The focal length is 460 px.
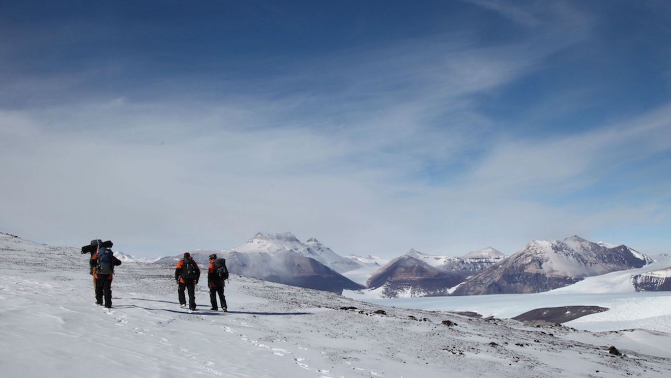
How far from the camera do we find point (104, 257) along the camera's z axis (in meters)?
18.9

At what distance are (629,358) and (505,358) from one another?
6.23 meters

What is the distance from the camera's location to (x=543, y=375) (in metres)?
13.2

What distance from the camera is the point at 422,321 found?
21.7m

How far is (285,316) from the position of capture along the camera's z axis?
20.2 metres

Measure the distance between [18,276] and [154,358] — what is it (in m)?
19.7

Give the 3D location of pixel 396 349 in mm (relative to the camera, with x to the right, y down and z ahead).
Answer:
(1928, 5085, 14706)

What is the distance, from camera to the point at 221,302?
67.9 ft

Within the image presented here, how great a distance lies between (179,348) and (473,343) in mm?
10951

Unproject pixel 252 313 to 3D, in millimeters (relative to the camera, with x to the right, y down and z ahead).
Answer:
(-3656, 5500, 20856)

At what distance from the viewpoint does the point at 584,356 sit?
16.8m

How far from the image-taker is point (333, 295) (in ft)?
120

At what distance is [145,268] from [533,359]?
35.4 m

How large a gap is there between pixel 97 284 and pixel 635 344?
83.7 feet

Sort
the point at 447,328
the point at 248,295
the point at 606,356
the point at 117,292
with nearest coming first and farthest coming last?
the point at 606,356, the point at 447,328, the point at 117,292, the point at 248,295

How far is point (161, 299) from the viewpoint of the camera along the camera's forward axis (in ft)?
74.3

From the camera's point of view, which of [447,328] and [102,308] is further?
[447,328]

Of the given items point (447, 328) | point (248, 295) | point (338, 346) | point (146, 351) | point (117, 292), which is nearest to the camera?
point (146, 351)

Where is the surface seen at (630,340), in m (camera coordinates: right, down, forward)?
(15.65, 8.03, 24.09)

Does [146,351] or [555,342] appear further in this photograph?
[555,342]

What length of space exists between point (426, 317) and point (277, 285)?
624 inches

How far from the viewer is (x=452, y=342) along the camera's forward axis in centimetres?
1708
